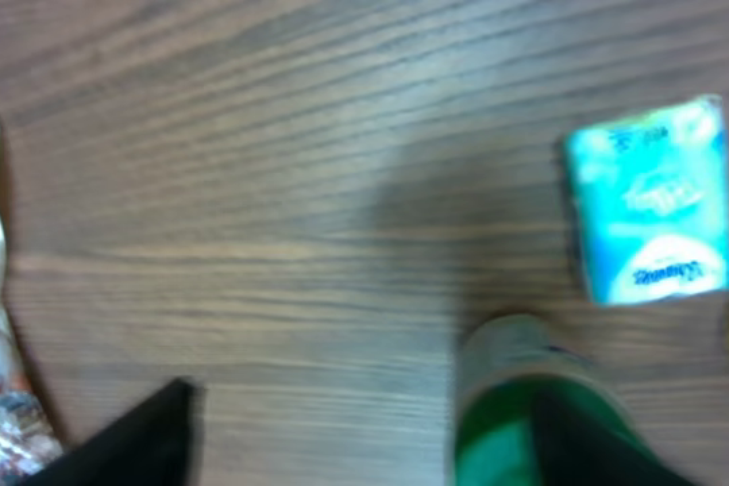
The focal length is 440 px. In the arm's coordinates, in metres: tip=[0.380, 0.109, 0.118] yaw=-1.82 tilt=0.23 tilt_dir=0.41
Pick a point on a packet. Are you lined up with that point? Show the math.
Packet: pixel (648, 159)
Where the gripper would land: (411, 251)
Error right in the picture ≈ 0.090 m
Error up in the picture ≈ 0.048 m
Picture right, in the arm's axes = (cos(yaw), sin(yaw)) = (cos(-1.82), sin(-1.82)) = (-0.247, -0.969)
Picture up, in the arm's axes = (-sin(yaw), cos(yaw)) = (0.969, -0.247)
Move = error right · picture right + error up · picture up = 0.090 · (-0.247, -0.969) + 0.048 · (0.969, -0.247) = (0.024, -0.099) m
Target = tip + move = (0.380, 0.109) + (0.024, -0.099) = (0.404, 0.010) m
Length of the move = √(0.024² + (-0.099)²) = 0.102 m
Lined up (within 0.02 m)? 0.102 ≥ 0.02, so no
